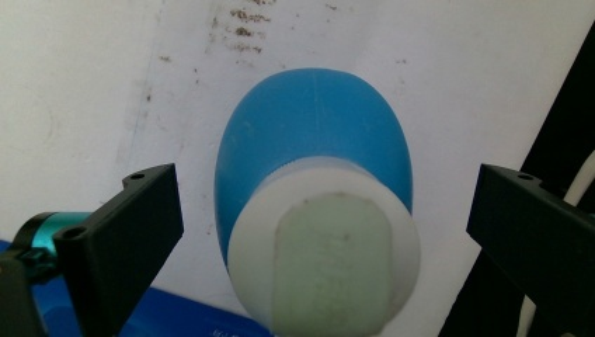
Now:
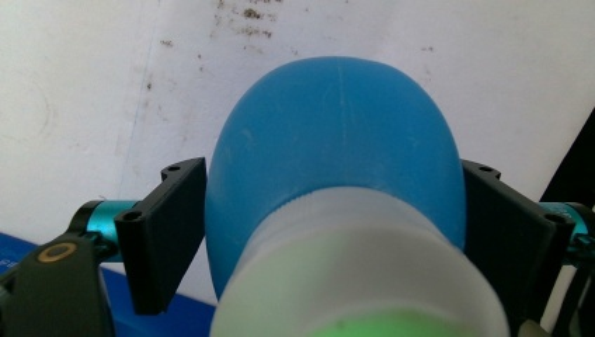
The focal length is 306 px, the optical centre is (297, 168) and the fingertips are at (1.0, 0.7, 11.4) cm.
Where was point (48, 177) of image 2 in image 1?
[50, 185]
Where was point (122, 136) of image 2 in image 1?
[123, 145]
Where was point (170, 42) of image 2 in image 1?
[168, 58]
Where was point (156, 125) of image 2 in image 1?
[155, 134]
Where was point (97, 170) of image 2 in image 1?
[98, 177]
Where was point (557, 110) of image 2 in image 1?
[518, 113]
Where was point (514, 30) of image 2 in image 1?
[475, 44]
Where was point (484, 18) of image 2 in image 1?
[450, 35]
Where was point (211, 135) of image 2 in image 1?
[206, 142]
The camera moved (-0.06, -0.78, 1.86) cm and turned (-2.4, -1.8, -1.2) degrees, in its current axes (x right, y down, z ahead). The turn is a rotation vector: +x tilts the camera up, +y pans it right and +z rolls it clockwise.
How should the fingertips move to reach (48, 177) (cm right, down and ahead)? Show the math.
Match in image 1: (50, 185)
Lens distortion: small
Corrected for the turn = (50, 185) rotated by (2.4, 1.8, 1.2) degrees = (66, 167)
Shift in x = 66 − 48 = 18 px
Pixels from centre = 66 − 297 = -231 px
Depth = (focal length × move right − pixels from centre × move ahead) ÷ shift = (306 × (-0.06) − (-231) × 1.86) ÷ 18 = (-18.36 − (-429.66)) ÷ 18 = 411.3 ÷ 18 = 22.9 cm
Right of the camera ≈ -18.9 cm
Down from the camera ≈ 0.7 cm
Offset = (right, down, depth) − fingertips = (-18.9, 0.7, 22.9) − (1.0, 0.7, 11.4) = (-19.9, 0.0, 11.5) cm
If I closed now, would that point be between the fingertips? no
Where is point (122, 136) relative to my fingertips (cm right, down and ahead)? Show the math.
Match in image 1: (123, 145)
Lens distortion: small
Corrected for the turn = (123, 145) rotated by (2.4, 1.8, 1.2) degrees = (135, 129)
Shift in x = 135 − 122 = 13 px
Pixels from centre = 135 − 297 = -162 px
Depth = (focal length × move right − pixels from centre × move ahead) ÷ shift = (306 × (-0.06) − (-162) × 1.86) ÷ 13 = (-18.36 − (-301.32)) ÷ 13 = 282.96 ÷ 13 = 21.8 cm
Right of the camera = (x − centre x) × depth ÷ focal length = (122 − 297) × 21.8 ÷ 306 = -12.5 cm
Down from the camera = (y − centre y) × depth ÷ focal length = (136 − 168) × 21.8 ÷ 306 = -2.3 cm
Offset = (right, down, depth) − fingertips = (-12.5, -2.3, 21.8) − (1.0, 0.7, 11.4) = (-13.5, -3.0, 10.4) cm
If I closed now, would that point be between the fingertips? no
